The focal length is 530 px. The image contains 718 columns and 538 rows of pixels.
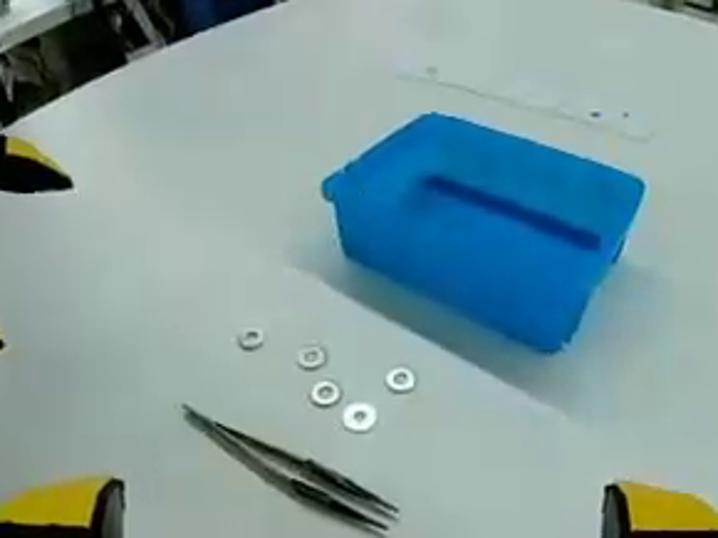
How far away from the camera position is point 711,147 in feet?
1.316

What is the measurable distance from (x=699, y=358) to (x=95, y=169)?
1.716ft

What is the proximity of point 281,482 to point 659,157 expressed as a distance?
0.390 meters

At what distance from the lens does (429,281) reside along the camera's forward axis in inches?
11.63

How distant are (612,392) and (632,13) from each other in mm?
754

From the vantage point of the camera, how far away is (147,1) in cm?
191.4

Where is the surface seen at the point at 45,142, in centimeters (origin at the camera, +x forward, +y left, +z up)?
(53.4, 37.6, 14.4)

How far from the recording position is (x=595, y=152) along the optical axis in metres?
0.407

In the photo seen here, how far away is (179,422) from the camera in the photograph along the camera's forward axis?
254mm

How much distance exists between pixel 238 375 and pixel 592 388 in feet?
0.612

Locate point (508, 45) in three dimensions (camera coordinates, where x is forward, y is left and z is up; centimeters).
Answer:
(60.5, -19.2, 28.1)

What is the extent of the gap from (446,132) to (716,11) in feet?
12.706

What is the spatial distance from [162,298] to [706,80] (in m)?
0.634

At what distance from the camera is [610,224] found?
30.7cm

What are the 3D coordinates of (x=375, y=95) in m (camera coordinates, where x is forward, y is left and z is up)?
(0.518, -0.017, 0.178)

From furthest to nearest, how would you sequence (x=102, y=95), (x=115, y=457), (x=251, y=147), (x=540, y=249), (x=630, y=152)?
(x=102, y=95), (x=251, y=147), (x=630, y=152), (x=540, y=249), (x=115, y=457)

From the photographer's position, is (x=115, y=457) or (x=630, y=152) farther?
(x=630, y=152)

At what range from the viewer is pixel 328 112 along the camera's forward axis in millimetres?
498

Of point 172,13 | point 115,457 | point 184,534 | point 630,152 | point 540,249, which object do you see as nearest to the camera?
point 184,534

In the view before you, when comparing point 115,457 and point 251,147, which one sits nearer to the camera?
point 115,457

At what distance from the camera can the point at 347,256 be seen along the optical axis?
1.106 feet

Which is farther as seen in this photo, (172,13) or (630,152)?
(172,13)

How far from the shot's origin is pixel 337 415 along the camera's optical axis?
0.252 metres
